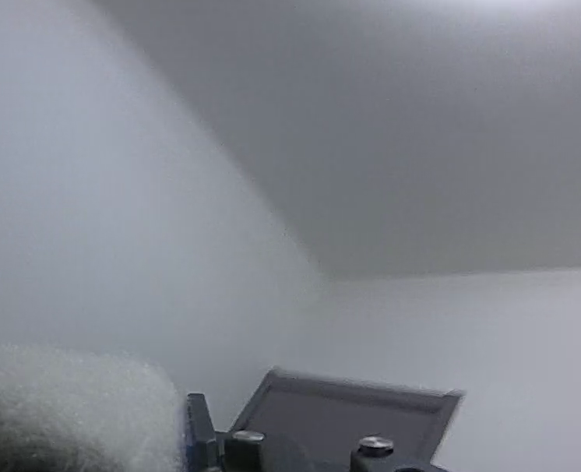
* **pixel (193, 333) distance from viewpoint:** 222.1 centimetres
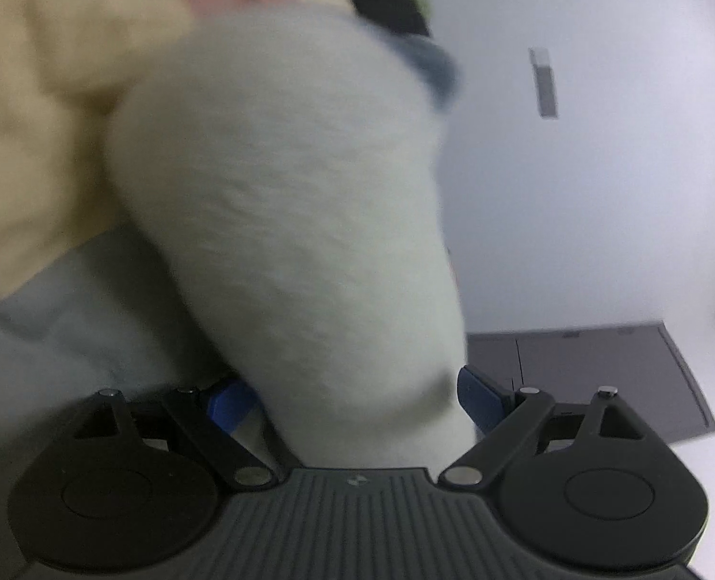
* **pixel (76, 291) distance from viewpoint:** 8.3 centimetres
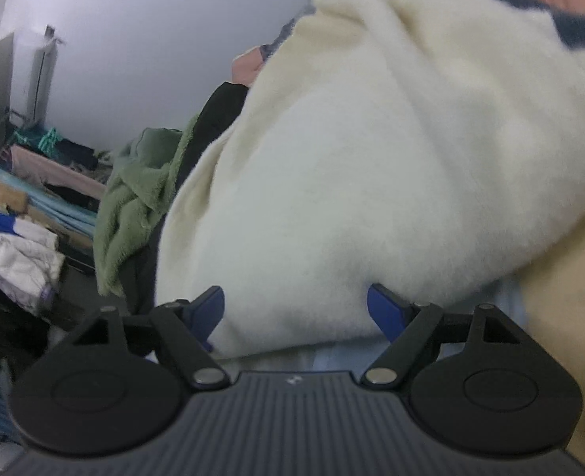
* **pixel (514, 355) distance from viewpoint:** 5.3 centimetres
